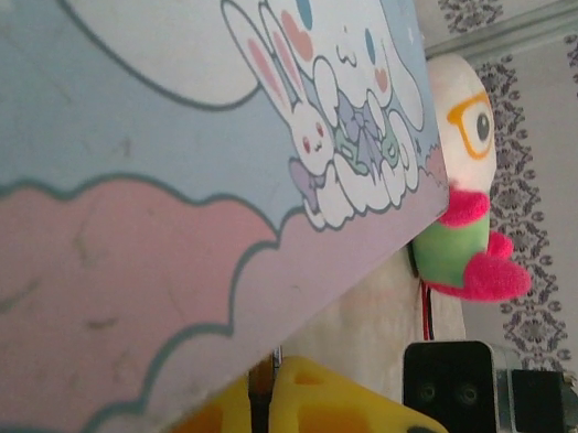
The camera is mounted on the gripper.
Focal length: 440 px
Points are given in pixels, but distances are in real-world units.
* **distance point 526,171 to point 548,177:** 2.8 centimeters.
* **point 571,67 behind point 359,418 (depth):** 55.0 centimeters.
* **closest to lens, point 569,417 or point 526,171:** Point 569,417.
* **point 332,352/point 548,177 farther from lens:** Point 548,177.
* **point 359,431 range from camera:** 6.9 centimeters.
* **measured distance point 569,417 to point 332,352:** 10.1 centimeters.
